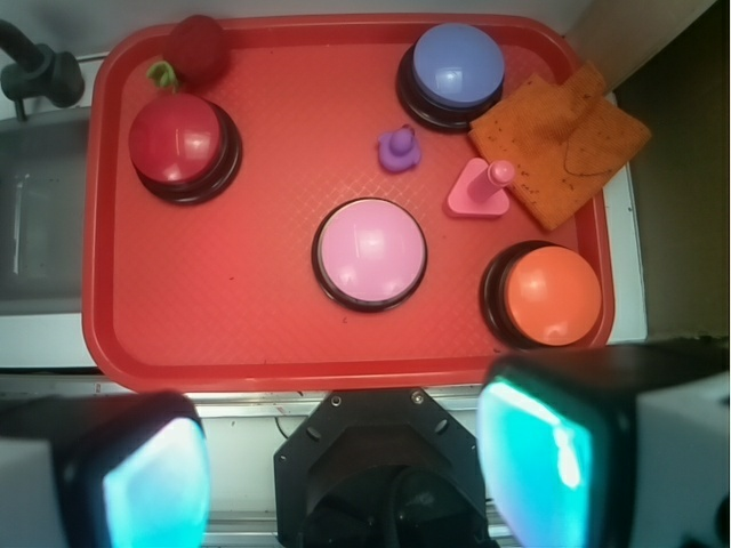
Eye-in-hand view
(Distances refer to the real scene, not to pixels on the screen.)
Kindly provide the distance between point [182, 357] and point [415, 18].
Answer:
33 cm
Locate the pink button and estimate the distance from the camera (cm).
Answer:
[368, 252], 26 cm
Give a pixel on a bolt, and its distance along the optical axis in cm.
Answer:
[486, 188], 26 cm
